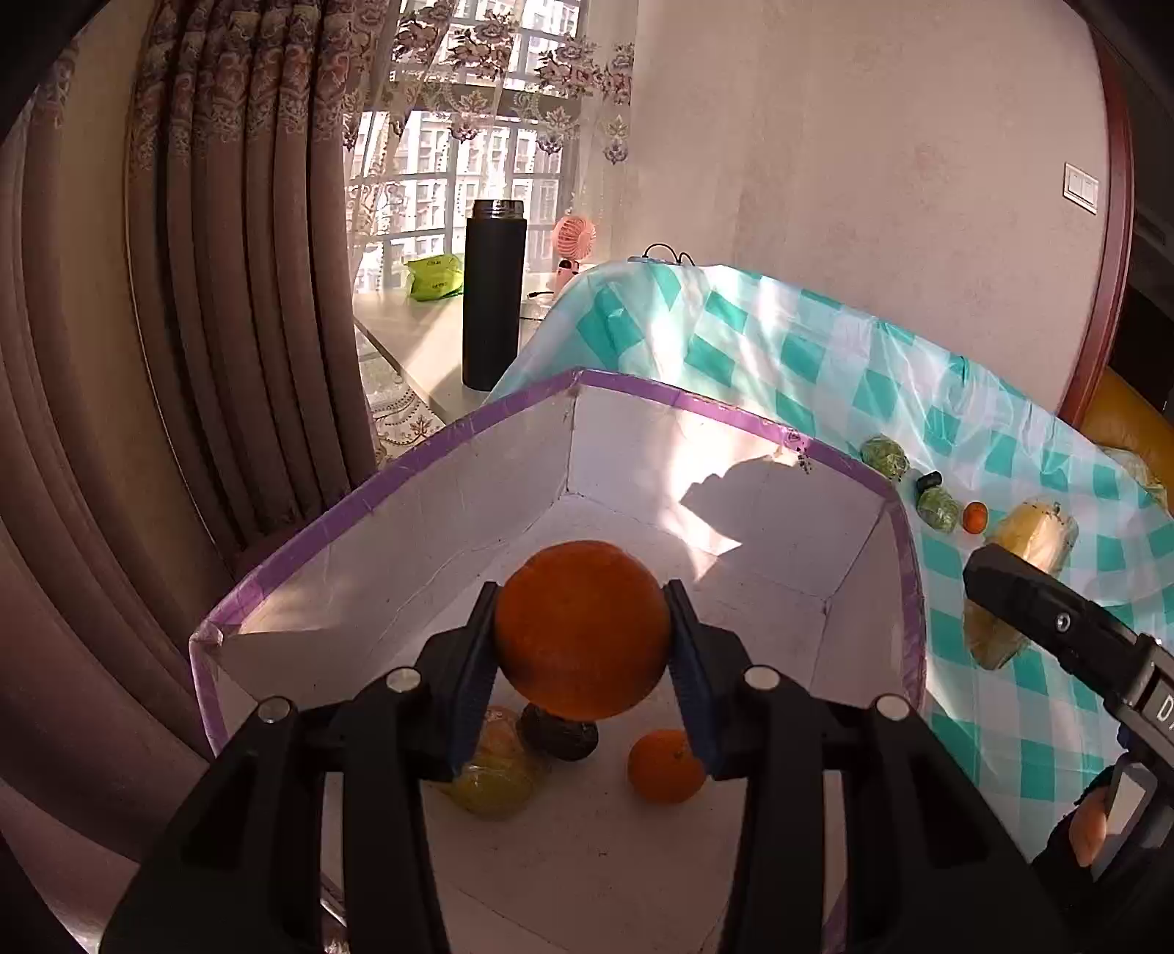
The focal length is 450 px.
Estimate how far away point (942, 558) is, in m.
0.36
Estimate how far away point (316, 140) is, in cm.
42.8
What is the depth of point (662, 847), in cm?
17.4
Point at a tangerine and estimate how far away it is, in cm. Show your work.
Position in the image: (580, 621)
Edges: (495, 631), (669, 631)
Size in the image = 669 - 495 = 174 px
True size ≈ 4.0 cm
Distance = focal length × true size / size in the image = 450 × 4.0 / 174 = 10.3 cm
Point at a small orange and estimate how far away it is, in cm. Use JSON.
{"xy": [666, 773], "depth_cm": 18.3}
